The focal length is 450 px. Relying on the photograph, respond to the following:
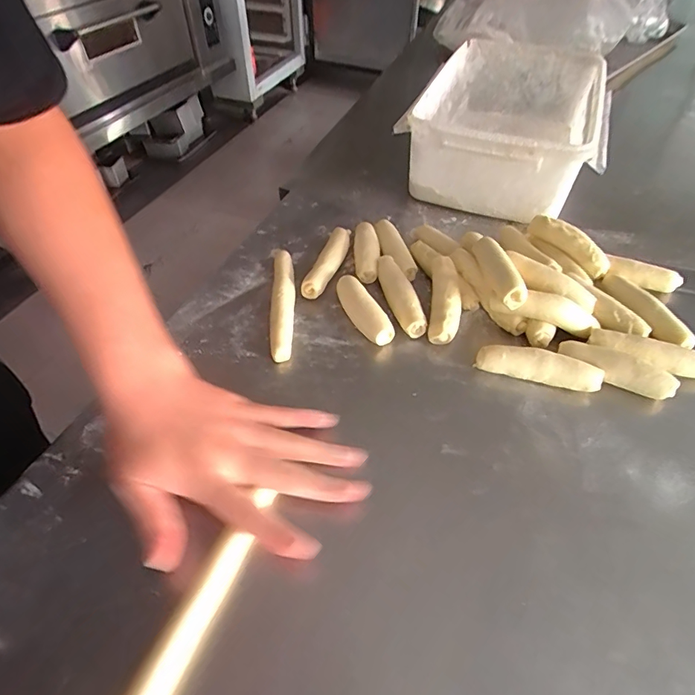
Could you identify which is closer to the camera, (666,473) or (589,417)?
(666,473)

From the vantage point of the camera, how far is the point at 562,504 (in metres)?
0.344

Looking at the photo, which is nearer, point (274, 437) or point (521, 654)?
point (521, 654)

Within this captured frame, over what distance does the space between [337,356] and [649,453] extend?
28.3cm

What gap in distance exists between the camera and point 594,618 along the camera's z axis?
0.963ft

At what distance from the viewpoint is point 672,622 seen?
0.292 metres

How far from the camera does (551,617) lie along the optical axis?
0.296 metres

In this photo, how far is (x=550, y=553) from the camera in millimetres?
321

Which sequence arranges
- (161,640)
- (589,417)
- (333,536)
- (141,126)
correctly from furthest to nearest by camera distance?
(141,126), (589,417), (333,536), (161,640)

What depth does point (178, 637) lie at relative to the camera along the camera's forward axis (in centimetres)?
28.5

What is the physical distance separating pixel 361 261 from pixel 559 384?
0.247m

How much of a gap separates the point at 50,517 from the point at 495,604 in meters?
0.330

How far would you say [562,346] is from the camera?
1.446 ft

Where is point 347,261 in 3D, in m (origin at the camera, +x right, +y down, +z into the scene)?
(0.000, -0.105, 0.549)

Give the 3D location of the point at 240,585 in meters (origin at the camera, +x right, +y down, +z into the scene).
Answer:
(-0.081, 0.180, 0.340)

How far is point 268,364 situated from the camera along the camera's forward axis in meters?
0.441

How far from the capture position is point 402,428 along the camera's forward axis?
39.4 centimetres

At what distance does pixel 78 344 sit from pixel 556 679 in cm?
39.7

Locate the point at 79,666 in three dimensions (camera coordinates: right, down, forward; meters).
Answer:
(-0.167, 0.200, 0.282)

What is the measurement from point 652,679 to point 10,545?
1.437ft

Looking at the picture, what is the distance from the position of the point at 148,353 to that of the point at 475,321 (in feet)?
1.061

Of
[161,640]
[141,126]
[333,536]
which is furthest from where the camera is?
[141,126]

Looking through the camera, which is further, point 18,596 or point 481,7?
point 481,7
